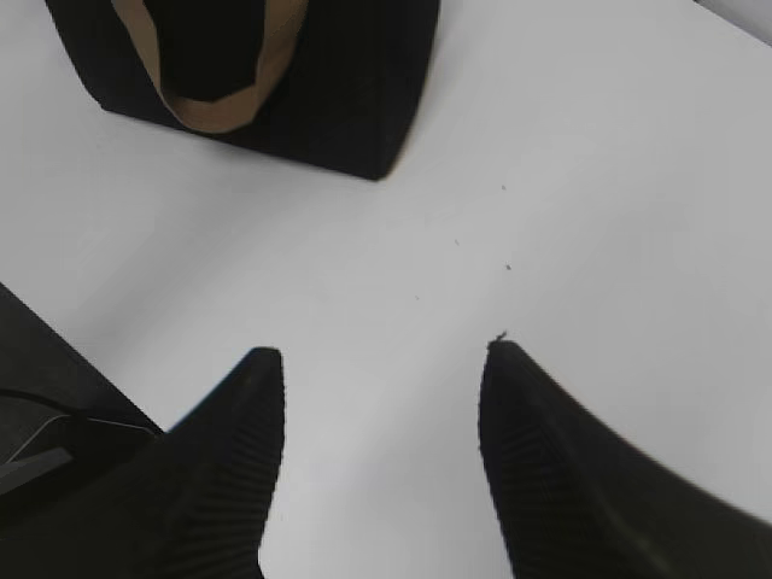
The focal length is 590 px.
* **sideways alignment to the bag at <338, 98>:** left: 2 cm
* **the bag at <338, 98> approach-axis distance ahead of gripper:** 29 cm
